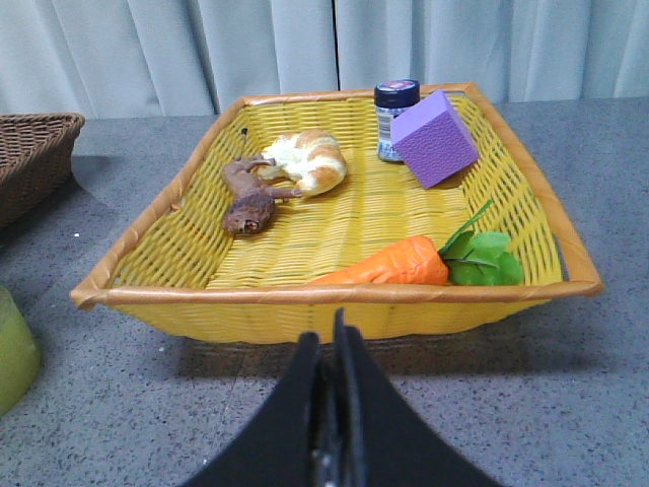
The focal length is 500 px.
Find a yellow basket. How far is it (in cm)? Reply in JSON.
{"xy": [210, 303], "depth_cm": 27.6}
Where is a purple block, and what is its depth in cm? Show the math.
Location: (431, 137)
Endpoints: (411, 107), (454, 173)
Span in the image = √((454 − 411)² + (173 − 107)²) = 79 px
Actual span ≈ 7.8 cm
Depth = focal length × actual span / span in the image = 500 × 7.8 / 79 = 49.4 cm
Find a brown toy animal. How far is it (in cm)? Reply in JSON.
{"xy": [250, 212], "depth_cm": 43.9}
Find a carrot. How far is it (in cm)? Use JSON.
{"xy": [411, 261], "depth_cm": 32.5}
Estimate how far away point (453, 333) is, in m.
0.342
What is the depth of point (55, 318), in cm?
39.7
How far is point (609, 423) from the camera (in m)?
0.276
